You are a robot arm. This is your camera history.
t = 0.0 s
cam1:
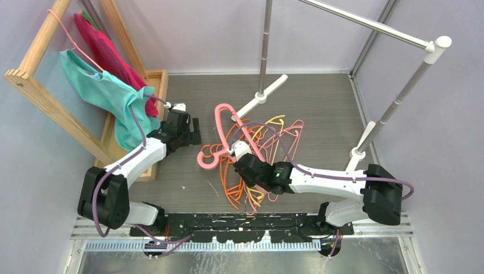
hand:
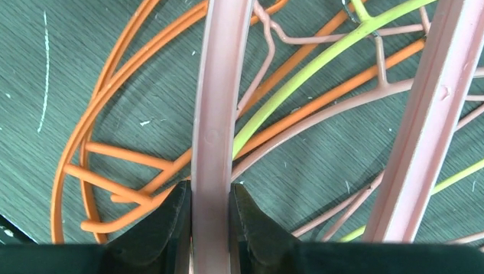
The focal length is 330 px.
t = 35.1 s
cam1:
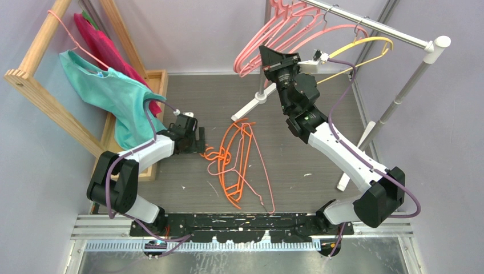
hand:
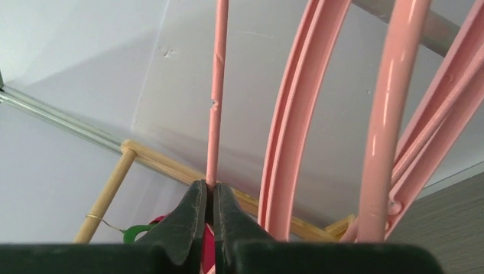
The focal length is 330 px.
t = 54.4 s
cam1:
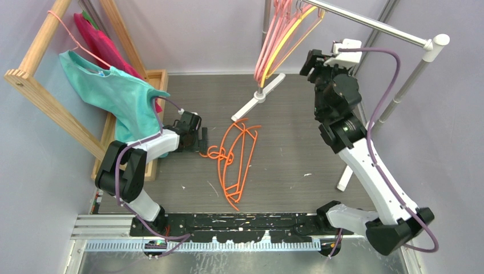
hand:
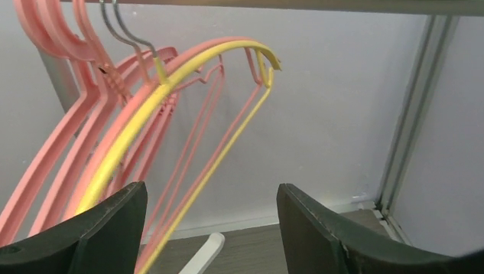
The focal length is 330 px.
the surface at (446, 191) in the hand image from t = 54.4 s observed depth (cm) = 57.4
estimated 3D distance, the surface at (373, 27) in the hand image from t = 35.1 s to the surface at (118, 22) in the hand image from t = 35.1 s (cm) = 41.3
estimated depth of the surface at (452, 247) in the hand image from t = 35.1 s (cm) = 55.4
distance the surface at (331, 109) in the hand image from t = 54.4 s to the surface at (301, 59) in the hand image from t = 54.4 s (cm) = 12.0
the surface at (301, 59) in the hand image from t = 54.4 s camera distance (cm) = 54.4
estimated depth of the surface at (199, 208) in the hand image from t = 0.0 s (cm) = 12.4
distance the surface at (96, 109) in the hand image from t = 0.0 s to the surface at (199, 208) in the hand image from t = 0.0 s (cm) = 10.9
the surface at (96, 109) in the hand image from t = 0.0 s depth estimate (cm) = 19.4
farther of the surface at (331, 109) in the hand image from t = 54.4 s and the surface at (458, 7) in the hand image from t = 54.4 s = surface at (331, 109) in the hand image from t = 54.4 s
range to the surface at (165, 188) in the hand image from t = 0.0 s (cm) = 22.1
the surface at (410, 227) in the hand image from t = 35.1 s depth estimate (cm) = 65.5
